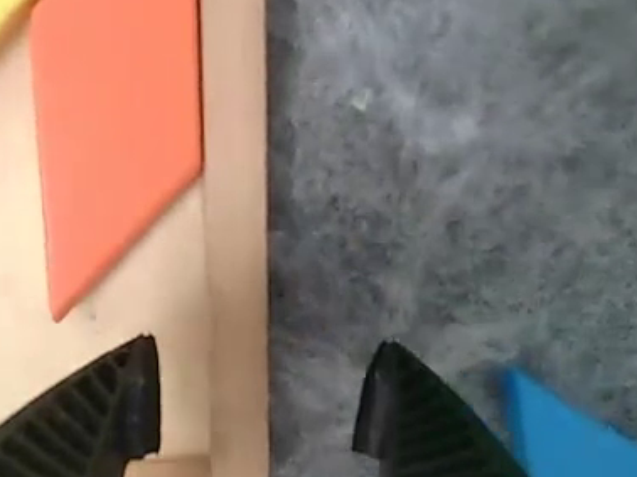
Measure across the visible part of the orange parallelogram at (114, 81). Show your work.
Actual span: about 2.6 cm
Edges: (33, 83), (202, 80)
Span in the image = sqrt((202 - 33)^2 + (83 - 80)^2) = 169 px
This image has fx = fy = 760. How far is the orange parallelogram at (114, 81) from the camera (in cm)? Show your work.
Distance = focal length * actual span / span in the image = 760 * 2.6 / 169 = 11.7 cm
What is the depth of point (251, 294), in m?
0.125
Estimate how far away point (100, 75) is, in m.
0.117
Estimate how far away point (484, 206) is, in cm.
13.3
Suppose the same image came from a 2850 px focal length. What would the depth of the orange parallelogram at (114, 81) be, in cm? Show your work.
Distance = focal length * actual span / span in the image = 2850 * 2.6 / 169 = 43.8 cm
